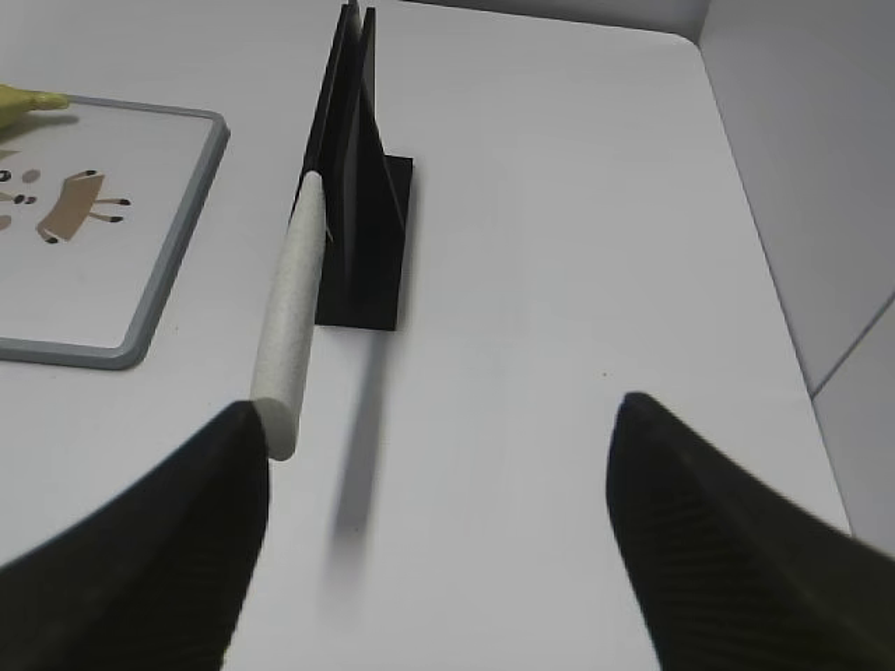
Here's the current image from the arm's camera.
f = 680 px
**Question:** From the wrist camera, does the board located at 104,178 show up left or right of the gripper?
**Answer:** left

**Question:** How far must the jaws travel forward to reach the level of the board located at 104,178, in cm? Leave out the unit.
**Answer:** 36.3

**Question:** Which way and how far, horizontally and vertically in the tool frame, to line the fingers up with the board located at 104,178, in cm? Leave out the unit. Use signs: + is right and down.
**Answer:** -21.9, 3.8

